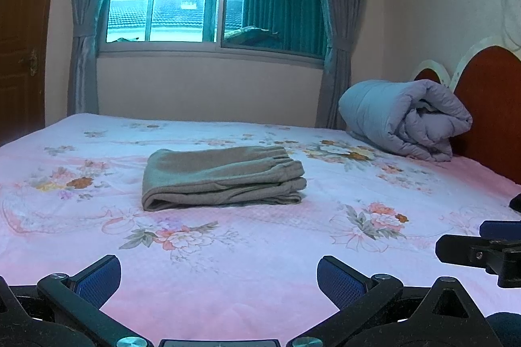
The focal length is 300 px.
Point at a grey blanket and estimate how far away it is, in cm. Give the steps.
Position in the image: (239, 174)
Edge pixels: (143, 181), (303, 172)
Apparent size = √((303 − 143)² + (181 − 172)²) = 160 px
Actual size ≈ 30.1 cm
Distance from the camera = focal length × actual size / apparent size = 300 × 30.1 / 160 = 56.4 cm
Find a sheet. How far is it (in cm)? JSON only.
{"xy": [54, 201], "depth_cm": 46.8}
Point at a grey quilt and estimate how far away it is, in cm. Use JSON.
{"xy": [410, 119], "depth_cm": 97.9}
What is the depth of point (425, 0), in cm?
120.2
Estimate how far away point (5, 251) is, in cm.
30.5
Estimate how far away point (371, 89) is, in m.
1.190
